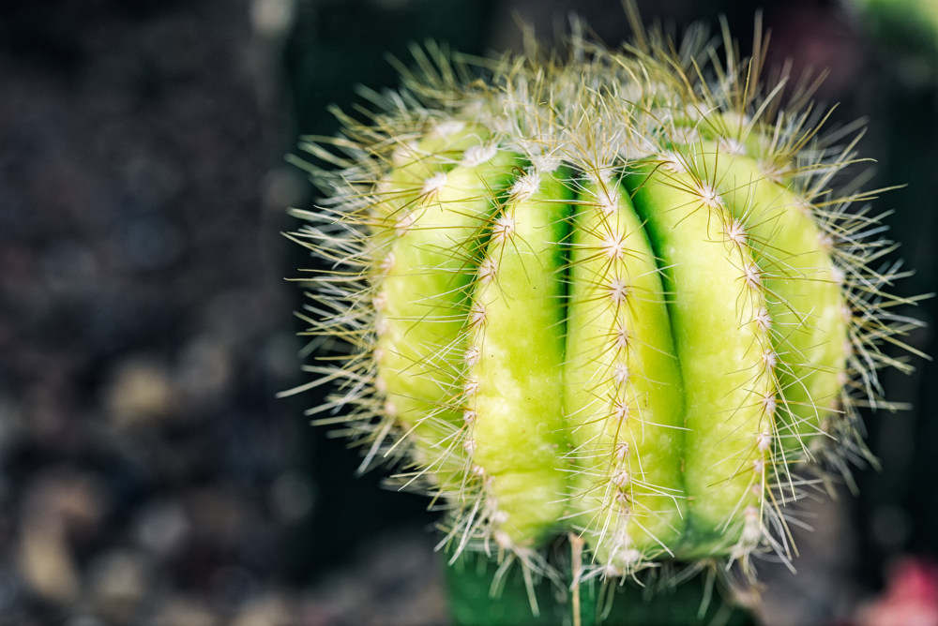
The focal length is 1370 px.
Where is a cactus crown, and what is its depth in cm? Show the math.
Location: (599, 298)
Edge pixels: (295, 232), (904, 368)
Apparent size = √((904 − 295)² + (368 − 232)²) = 624 px
Real size ≈ 6.3 cm
Depth = focal length × real size / apparent size = 1370 × 6.3 / 624 = 13.8 cm
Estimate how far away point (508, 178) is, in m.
0.14
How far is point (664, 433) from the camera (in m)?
0.13
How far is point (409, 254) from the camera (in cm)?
13.9
